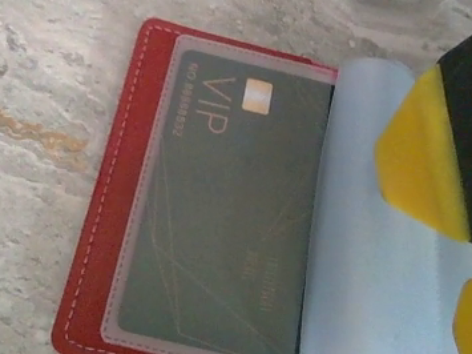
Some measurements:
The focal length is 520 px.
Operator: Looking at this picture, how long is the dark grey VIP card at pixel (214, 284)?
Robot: 9 centimeters
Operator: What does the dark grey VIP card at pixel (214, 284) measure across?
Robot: 5 centimeters
